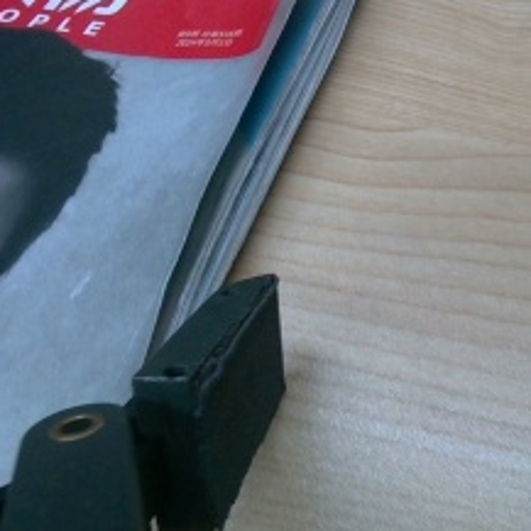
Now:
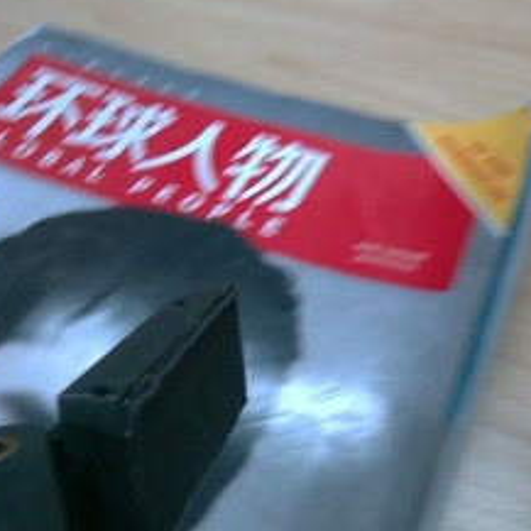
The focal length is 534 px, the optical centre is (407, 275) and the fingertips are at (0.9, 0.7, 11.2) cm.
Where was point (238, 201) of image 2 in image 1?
[60, 10]
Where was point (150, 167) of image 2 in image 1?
out of view
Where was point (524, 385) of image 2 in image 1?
[341, 140]
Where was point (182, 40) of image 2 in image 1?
out of view
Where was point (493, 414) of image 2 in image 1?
[308, 164]
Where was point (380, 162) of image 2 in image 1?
out of view
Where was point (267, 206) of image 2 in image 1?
[91, 12]
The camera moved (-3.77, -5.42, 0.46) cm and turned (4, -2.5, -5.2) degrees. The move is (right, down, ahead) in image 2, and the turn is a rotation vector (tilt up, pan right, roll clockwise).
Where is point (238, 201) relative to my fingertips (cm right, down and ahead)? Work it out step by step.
In image 1: (60, 10)
Lens distortion: small
With the camera's turn undone = (60, 10) rotated by (-4, 2.5, 5.2) degrees = (125, 34)
Shift in y = 34 − 201 = -167 px
Pixels from centre = 34 − 275 = -241 px
Depth = (focal length × move down − pixels from centre × move ahead) ÷ shift = (534 × (-5.42) − (-241) × 0.46) ÷ (-167) = (-2894.28 − (-110.86)) ÷ (-167) = -2783.42 ÷ (-167) = 16.7 cm
Right of the camera = (x − centre x) × depth ÷ focal length = (238 − 407) × 16.7 ÷ 534 = -5.3 cm
Down from the camera = (y − centre y) × depth ÷ focal length = (201 − 275) × 16.7 ÷ 534 = -2.3 cm
From the fingertips = (right, down, depth) − fingertips = (-5.3, -2.3, 16.7) − (0.9, 0.7, 11.2) = (-6.2, -3.0, 5.5) cm
Would closing now pinch that exact spot? no
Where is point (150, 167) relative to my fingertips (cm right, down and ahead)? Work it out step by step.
In image 1: out of view, so can't triangulate
Depth by eye ≈ 17.1 cm
Right of the camera = (x − centre x) × depth ÷ focal length = (150 − 407) × 17.1 ÷ 534 = -8.2 cm
Down from the camera = (y − centre y) × depth ÷ focal length = (167 − 275) × 17.1 ÷ 534 = -3.5 cm
From the fingertips = (right, down, depth) − fingertips = (-8.2, -3.5, 17.1) − (0.9, 0.7, 11.2) = (-9.1, -4.2, 5.9) cm
Would closing now pinch that exact spot? no
